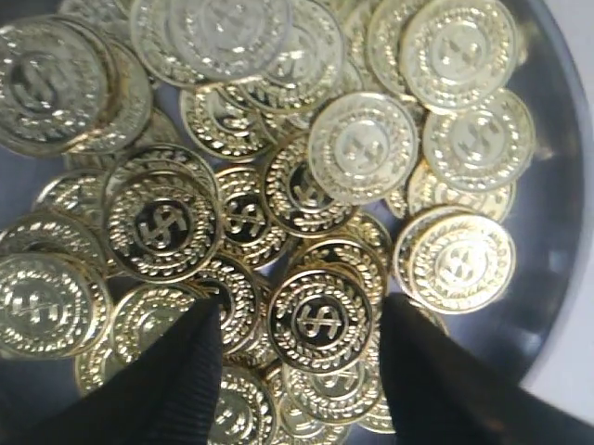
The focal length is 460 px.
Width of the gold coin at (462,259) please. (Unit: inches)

1.3 in

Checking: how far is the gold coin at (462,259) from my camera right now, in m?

0.147 m

